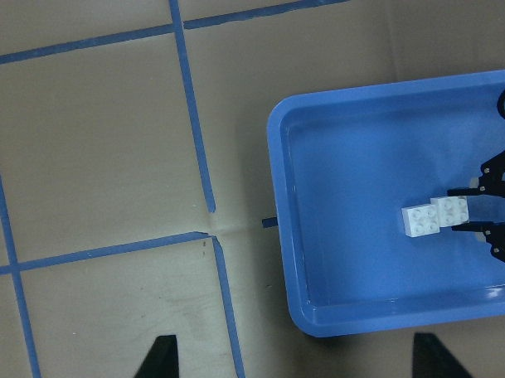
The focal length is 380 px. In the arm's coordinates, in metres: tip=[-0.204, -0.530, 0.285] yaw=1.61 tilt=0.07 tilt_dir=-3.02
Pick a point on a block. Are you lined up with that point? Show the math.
Block: pixel (420, 220)
Spot straight below the gripper: (280, 245)
Offset right in the image ≈ 0.157 m
Offset up in the image ≈ 0.025 m
Image right, in the arm's axes = (cos(yaw), sin(yaw)) = (cos(1.61), sin(1.61)) = (-0.039, 0.999)
Image up, in the arm's axes = (-sin(yaw), cos(yaw)) = (-0.999, -0.039)
Move = offset right × image right + offset up × image up = 0.157 × (-0.039, 0.999) + 0.025 × (-0.999, -0.039) = (-0.031, 0.156) m
Goal = tip + move = (-0.204, -0.530) + (-0.031, 0.156) = (-0.235, -0.374) m
Length of the move = √((-0.031)² + 0.156²) = 0.159 m
Lined up (within 0.02 m)? 0.159 ≥ 0.02, so no
